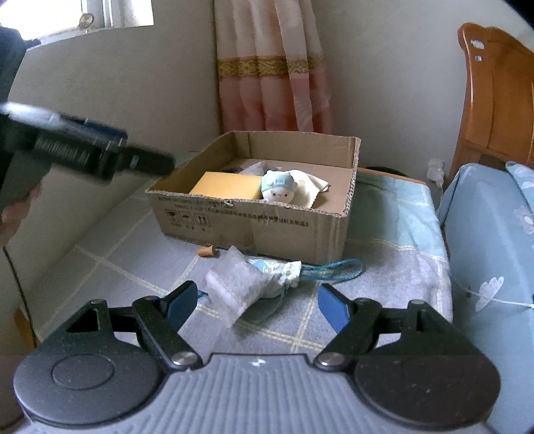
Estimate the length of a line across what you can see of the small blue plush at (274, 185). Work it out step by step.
True size ≈ 4.9 cm
Edges: (261, 184), (296, 189)
Size in pixels = sqrt((296 - 261)^2 + (189 - 184)^2) = 35 px
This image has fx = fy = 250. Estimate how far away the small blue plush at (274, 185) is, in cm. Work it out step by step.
Distance from the camera = focal length * true size / size in pixels = 250 * 4.9 / 35 = 35.0 cm
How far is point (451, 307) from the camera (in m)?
0.220
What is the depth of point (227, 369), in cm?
5.2
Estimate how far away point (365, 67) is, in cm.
85.8
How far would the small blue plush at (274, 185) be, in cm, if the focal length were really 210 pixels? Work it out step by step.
Distance from the camera = focal length * true size / size in pixels = 210 * 4.9 / 35 = 29.4 cm
